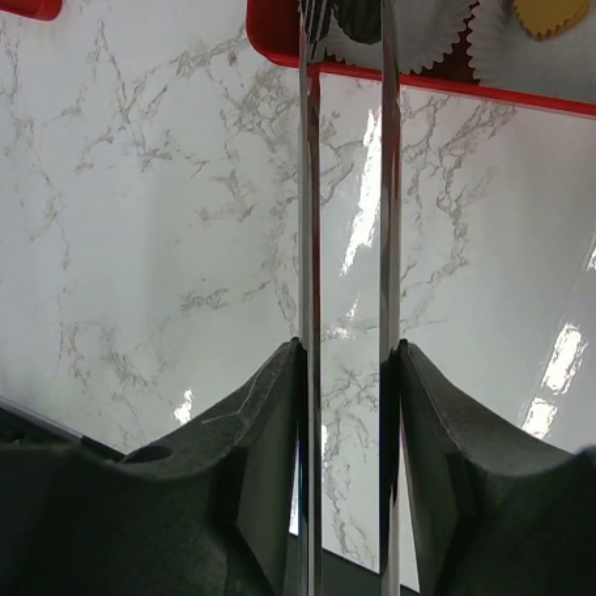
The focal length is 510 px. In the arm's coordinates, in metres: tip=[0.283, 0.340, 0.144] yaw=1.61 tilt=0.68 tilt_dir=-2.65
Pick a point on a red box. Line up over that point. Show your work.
Red box: at (272, 4)
Where the gripper would land: (433, 260)
Offset right in the image ~ -0.060 m
Offset up in the image ~ 0.115 m
Image right, in the arm's axes = (cos(yaw), sin(yaw)) = (cos(1.61), sin(1.61)) = (-0.039, 0.999)
Image up, in the arm's axes = (-sin(yaw), cos(yaw)) = (-0.999, -0.039)
Move = offset right * image right + offset up * image up = -0.060 * (-0.039, 0.999) + 0.115 * (-0.999, -0.039) = (-0.113, -0.064) m
Target = tip + move = (0.283, 0.340) + (-0.113, -0.064) = (0.170, 0.276) m
Length of the move = sqrt((-0.113)**2 + (-0.064)**2) = 0.130 m
Already lined up (within 0.02 m)? 0.130 >= 0.02, so no
